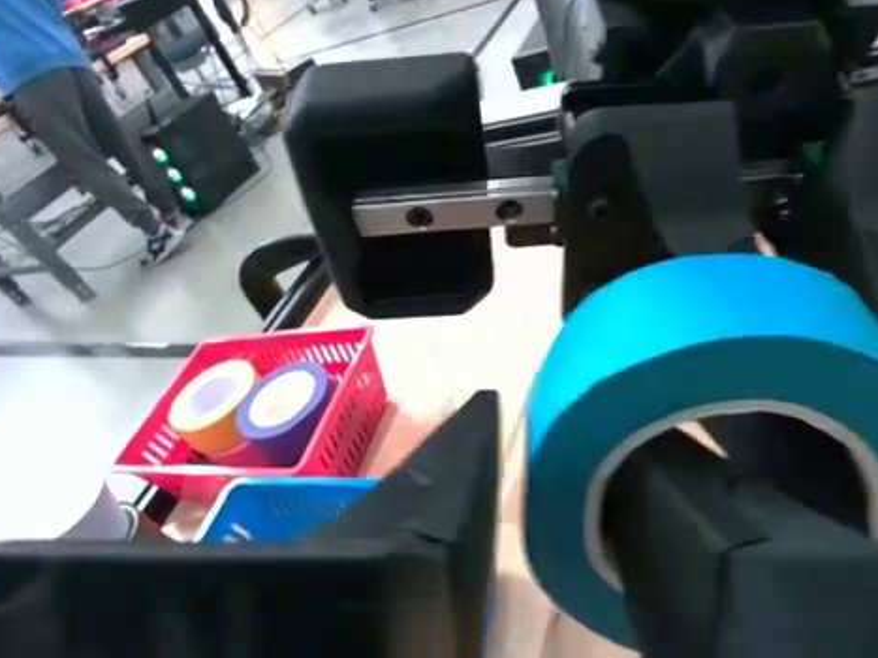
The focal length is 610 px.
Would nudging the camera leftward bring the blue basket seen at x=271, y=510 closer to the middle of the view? Yes.
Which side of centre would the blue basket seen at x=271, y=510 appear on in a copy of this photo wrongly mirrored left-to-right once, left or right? Right.
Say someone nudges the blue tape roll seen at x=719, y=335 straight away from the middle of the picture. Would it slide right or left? Right.
